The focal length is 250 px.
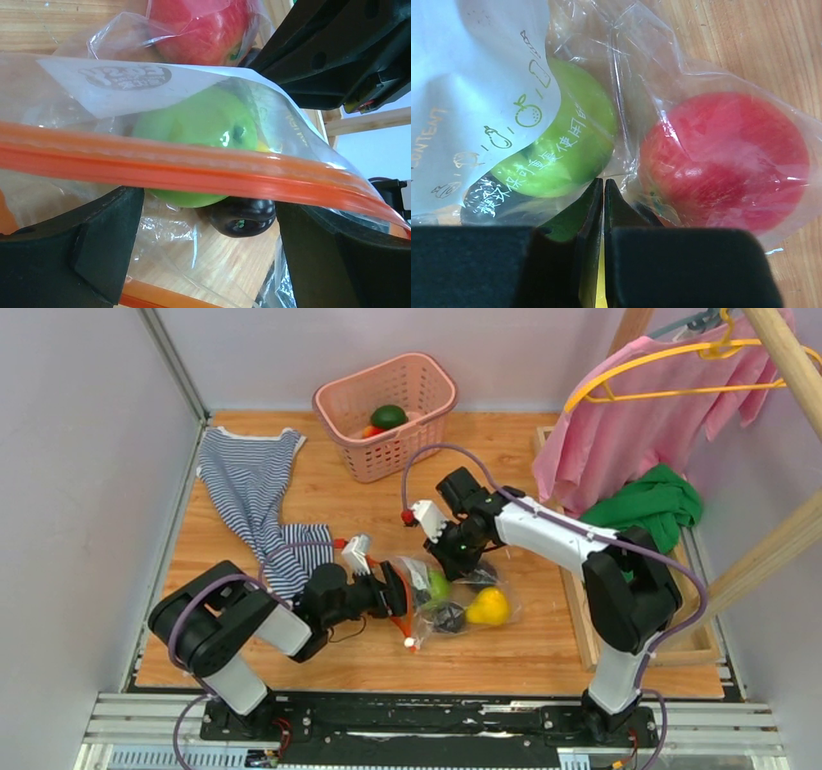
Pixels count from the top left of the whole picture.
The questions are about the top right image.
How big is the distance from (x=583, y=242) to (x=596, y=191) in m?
0.061

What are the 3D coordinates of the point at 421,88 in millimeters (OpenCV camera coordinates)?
(-57, -19, 73)

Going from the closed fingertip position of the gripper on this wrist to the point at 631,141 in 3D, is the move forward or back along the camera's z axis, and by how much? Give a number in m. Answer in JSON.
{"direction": "forward", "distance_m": 0.027}

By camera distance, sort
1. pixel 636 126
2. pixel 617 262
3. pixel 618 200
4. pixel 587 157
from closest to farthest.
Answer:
pixel 617 262 → pixel 618 200 → pixel 587 157 → pixel 636 126

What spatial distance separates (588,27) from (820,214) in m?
0.211

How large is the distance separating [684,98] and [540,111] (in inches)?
4.01

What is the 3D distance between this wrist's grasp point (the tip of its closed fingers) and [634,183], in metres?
0.036

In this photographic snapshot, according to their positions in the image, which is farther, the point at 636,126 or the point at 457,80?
the point at 636,126

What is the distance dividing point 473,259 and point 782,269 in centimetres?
25.4

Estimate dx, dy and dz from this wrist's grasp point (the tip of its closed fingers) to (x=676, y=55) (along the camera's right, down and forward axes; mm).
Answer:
(45, -79, 5)

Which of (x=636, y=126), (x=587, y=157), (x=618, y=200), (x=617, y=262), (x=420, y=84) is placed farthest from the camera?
(x=636, y=126)

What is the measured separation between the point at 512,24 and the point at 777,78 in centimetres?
14.9

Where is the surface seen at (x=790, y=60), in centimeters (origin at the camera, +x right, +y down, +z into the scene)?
(10.3, -5.4, 14.5)

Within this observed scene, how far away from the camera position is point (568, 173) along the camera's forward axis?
124 mm

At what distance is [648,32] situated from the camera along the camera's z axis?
0.151 m

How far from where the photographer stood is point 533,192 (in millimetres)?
127

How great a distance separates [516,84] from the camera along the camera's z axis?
0.085 m

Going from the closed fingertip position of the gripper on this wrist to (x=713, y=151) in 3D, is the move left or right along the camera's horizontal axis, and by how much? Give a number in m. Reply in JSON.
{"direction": "right", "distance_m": 0.054}

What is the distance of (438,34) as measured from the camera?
70 millimetres

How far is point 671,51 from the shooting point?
0.503 feet

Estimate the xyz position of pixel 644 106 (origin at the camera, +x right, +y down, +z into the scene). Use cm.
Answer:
(2.0, -3.1, 16.7)

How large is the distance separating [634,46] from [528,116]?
0.308 ft

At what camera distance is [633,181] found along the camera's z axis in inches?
7.05

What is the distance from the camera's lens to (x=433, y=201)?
0.097 m

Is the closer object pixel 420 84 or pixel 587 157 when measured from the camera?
pixel 420 84

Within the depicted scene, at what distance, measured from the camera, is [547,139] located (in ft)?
0.370

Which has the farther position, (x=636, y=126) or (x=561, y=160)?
(x=636, y=126)
